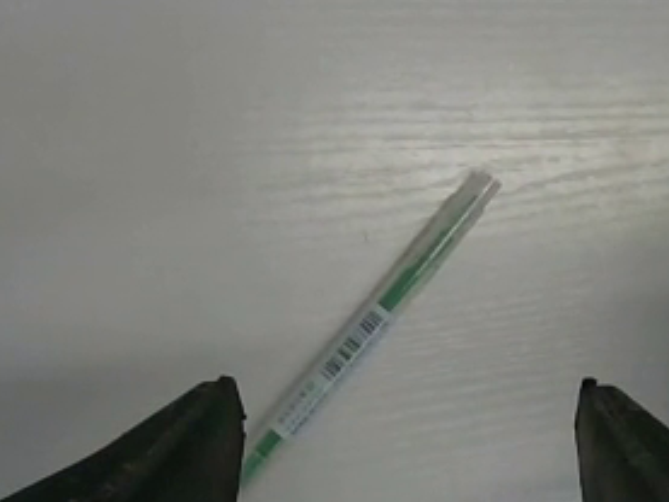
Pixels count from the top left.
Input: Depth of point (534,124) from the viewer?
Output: Point (534,124) sits about 29.4 centimetres away.
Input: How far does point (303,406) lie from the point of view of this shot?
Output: About 28.5 centimetres.
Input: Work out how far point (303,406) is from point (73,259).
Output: Close to 7.8 centimetres.
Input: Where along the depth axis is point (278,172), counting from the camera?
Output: Looks like 28.2 centimetres.
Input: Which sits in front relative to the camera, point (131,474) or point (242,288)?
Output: Point (131,474) is closer to the camera.
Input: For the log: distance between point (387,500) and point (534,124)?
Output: Close to 12.6 centimetres.
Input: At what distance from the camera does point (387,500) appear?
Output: Looks like 29.1 centimetres.
